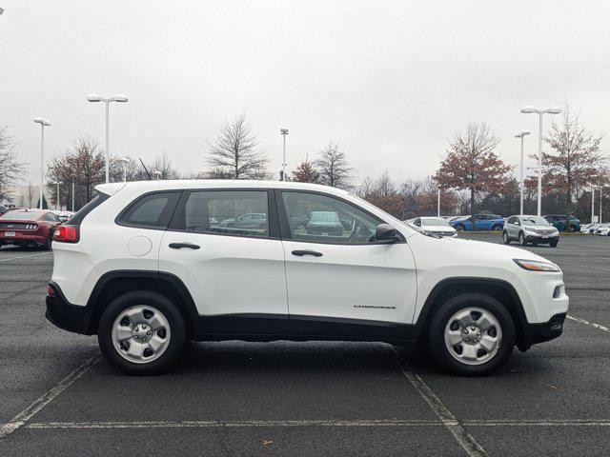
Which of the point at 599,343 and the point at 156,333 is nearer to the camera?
the point at 156,333

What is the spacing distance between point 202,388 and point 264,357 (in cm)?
117

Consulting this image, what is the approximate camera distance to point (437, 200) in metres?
71.1

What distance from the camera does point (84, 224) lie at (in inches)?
200

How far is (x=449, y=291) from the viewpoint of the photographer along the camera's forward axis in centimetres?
510

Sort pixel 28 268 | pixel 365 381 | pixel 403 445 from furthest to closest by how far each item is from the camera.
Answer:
pixel 28 268, pixel 365 381, pixel 403 445

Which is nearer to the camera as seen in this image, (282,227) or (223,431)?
(223,431)

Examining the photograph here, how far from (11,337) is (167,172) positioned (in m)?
62.5

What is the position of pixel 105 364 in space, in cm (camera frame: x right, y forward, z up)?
(-192, 541, -131)

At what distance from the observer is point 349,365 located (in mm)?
5492

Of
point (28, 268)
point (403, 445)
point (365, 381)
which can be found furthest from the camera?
point (28, 268)

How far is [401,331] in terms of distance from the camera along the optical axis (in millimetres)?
4926

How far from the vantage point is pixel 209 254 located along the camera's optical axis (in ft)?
16.1

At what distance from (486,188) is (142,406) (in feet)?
151

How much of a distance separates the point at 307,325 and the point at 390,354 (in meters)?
1.44

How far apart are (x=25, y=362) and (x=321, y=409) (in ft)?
10.2

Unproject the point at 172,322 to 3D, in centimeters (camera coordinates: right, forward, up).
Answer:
(-116, 491, -82)

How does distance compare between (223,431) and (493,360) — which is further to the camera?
(493,360)

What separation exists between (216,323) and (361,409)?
150 cm

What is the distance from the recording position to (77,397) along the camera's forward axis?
14.5 feet

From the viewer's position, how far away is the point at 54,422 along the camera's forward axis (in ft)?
12.8

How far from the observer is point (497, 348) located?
502cm

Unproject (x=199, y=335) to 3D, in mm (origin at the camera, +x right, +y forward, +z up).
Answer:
(-936, 4996, -953)
